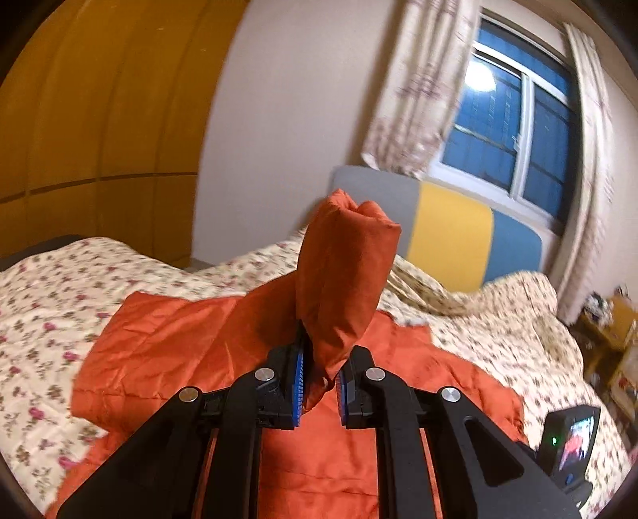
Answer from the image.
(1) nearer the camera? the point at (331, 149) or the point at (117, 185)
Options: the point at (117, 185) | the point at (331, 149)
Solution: the point at (117, 185)
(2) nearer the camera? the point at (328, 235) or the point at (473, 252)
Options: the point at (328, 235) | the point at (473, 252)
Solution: the point at (328, 235)
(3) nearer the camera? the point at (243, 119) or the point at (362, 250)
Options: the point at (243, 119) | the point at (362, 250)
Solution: the point at (362, 250)
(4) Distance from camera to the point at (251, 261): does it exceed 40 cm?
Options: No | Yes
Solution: Yes
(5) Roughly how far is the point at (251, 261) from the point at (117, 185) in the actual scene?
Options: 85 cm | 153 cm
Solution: 85 cm
